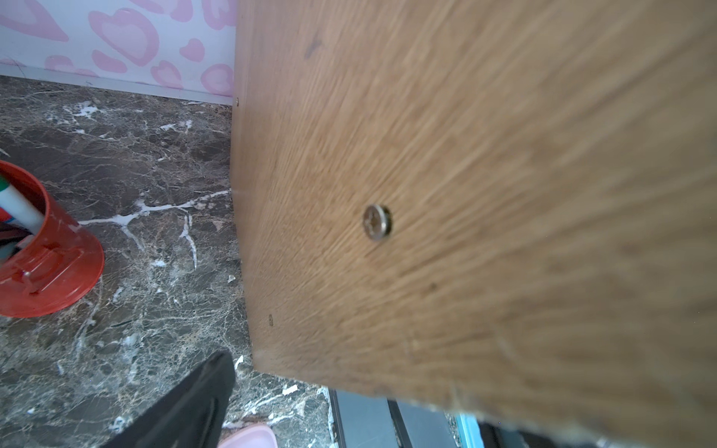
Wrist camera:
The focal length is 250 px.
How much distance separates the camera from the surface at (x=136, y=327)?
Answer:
Approximately 0.27 m
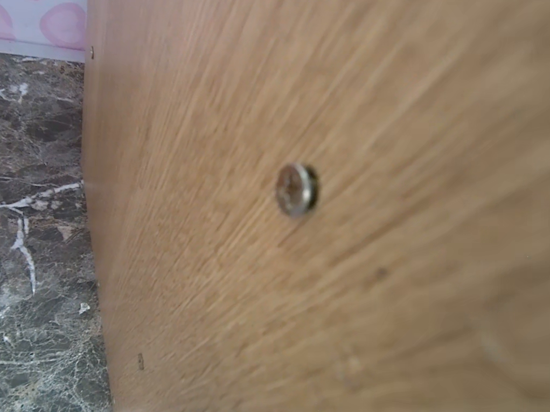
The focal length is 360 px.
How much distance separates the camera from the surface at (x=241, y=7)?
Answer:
Approximately 0.07 m
